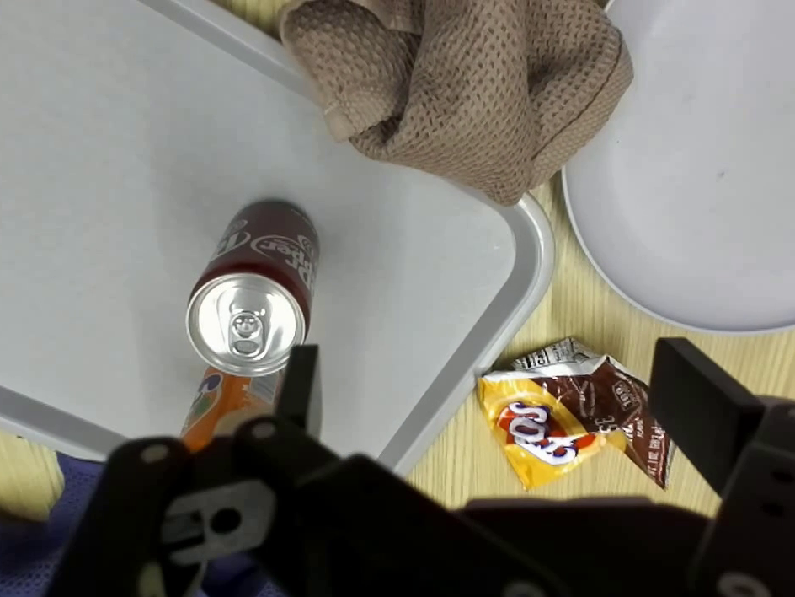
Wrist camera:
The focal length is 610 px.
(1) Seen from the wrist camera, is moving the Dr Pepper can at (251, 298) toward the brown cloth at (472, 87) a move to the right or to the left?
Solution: right
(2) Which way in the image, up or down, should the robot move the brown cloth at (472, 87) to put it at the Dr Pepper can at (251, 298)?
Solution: down
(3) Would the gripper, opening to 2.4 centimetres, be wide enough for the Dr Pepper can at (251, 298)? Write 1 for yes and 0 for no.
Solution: 0
